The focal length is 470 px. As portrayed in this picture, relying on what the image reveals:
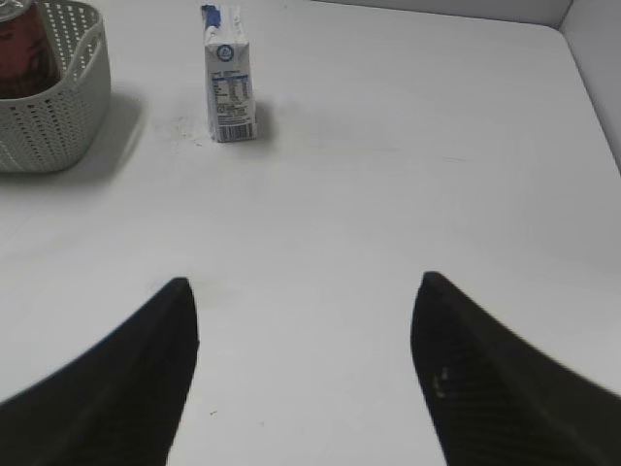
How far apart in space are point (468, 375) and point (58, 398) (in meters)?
0.069

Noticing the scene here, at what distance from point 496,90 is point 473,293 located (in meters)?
0.266

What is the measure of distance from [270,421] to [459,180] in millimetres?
266

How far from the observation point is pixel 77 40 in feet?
1.430

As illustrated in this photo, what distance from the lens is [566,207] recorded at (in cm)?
41.9

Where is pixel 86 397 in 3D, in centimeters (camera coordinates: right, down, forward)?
(-3.3, 2.7, 7.1)

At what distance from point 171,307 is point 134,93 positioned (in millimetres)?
460

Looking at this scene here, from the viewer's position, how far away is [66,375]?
7.8cm

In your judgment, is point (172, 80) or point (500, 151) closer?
point (500, 151)

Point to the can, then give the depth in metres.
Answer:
[21,53], 0.363 metres

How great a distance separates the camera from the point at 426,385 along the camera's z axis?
0.113 metres

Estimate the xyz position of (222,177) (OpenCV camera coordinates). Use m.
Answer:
(-0.082, -0.035, 0.432)

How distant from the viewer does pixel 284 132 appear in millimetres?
473

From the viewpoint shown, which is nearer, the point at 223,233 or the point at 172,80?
the point at 223,233

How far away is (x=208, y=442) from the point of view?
0.960 feet

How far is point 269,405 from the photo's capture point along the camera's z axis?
0.306 metres

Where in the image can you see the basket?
(49,121)

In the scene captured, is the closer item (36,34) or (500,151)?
(36,34)

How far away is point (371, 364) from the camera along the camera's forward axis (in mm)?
324
